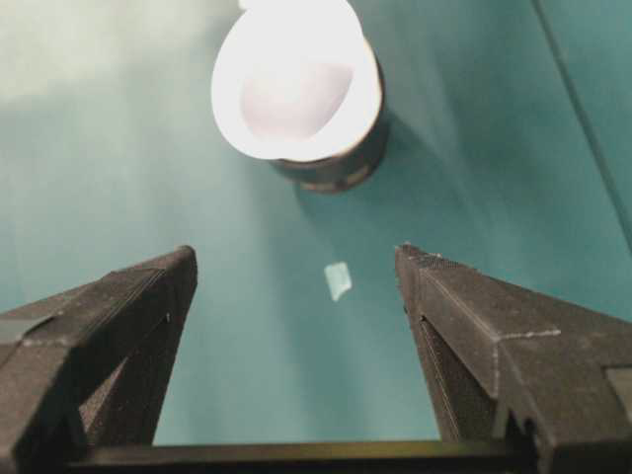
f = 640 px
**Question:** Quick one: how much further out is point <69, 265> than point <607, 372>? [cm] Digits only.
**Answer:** 32

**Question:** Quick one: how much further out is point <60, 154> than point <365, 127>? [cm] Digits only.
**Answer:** 11

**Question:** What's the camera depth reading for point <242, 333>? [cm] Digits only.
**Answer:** 37

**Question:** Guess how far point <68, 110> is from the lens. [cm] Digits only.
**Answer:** 41

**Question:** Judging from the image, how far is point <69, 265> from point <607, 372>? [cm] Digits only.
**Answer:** 37

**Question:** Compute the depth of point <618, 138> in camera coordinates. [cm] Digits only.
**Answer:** 34

